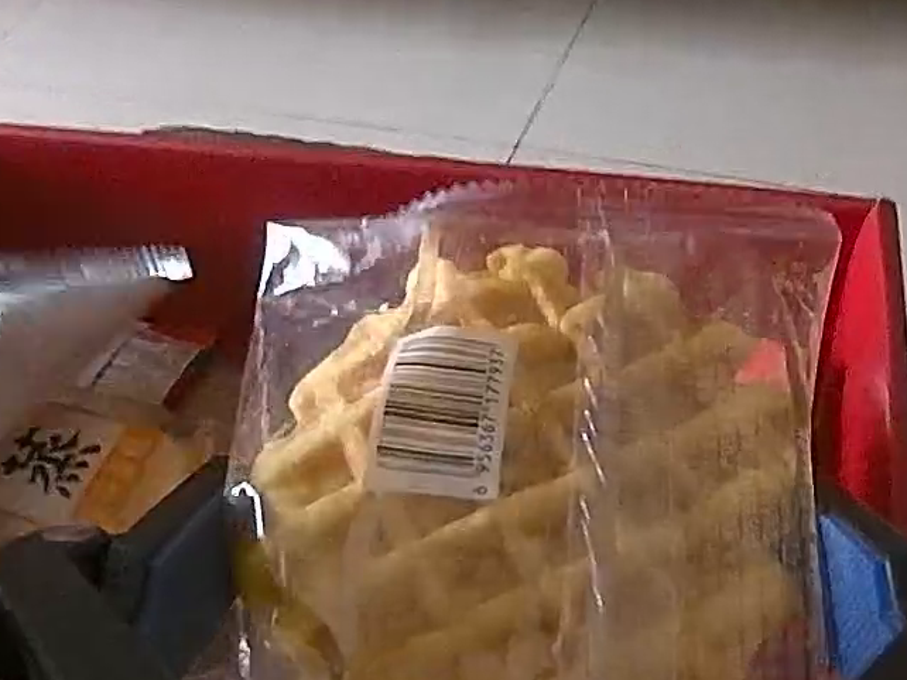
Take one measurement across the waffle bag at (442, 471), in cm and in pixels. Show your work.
Real size ~ 7.2 cm
Opposite edges: (232, 465), (811, 483)
Size in pixels = sqrt((811 - 232)**2 + (483 - 465)**2) = 579 px
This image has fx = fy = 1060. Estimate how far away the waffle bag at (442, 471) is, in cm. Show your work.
Distance from the camera = focal length * real size / size in pixels = 1060 * 7.2 / 579 = 13.2 cm
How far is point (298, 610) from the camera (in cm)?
11.4
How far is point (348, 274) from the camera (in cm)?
14.3
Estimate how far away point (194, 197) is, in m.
0.27
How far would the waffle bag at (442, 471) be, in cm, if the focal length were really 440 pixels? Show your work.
Distance from the camera = focal length * real size / size in pixels = 440 * 7.2 / 579 = 5.5 cm
